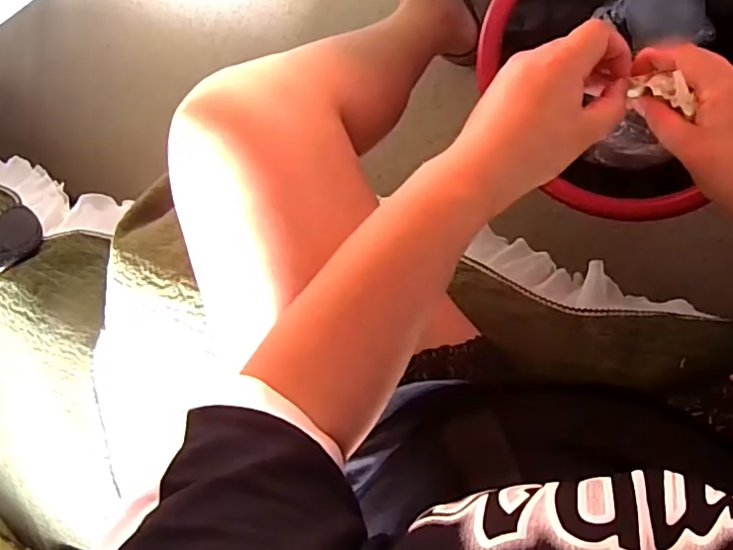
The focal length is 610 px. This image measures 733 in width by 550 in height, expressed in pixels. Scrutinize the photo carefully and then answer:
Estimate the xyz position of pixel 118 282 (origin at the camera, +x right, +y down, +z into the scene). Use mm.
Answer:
(-263, 8, 600)

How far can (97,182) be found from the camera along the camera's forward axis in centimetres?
97.2

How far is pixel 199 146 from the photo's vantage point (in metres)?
0.381

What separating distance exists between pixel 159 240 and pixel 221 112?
25.6 centimetres

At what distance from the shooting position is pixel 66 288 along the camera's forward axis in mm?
729

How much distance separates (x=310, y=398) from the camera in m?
0.326

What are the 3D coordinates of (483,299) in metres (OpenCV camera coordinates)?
(0.102, 0.021, 0.526)

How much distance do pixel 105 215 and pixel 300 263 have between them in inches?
23.89

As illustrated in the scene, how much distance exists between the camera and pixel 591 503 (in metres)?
0.229

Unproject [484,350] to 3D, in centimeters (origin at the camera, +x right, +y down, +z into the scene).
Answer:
(9.2, 6.0, 47.4)

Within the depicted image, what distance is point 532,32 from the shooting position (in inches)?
17.89

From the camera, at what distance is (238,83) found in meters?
0.391

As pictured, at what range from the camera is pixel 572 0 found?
1.449 ft

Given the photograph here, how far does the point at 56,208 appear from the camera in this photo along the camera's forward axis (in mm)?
853
